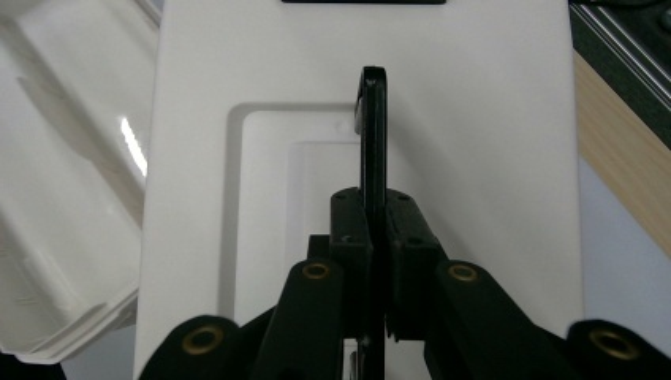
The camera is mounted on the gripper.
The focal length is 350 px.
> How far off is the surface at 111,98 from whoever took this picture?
~0.359 m
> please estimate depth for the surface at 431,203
~0.140 m
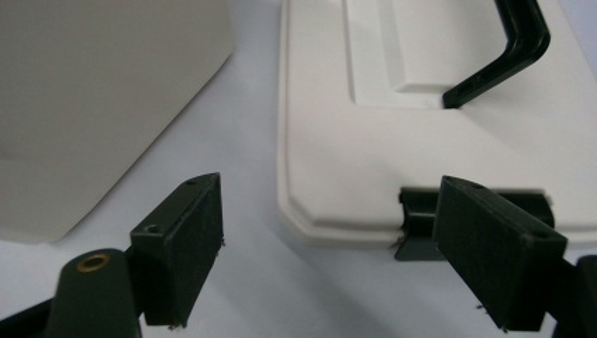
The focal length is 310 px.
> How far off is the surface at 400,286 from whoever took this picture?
~0.148 m
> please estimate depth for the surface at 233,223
~0.159 m
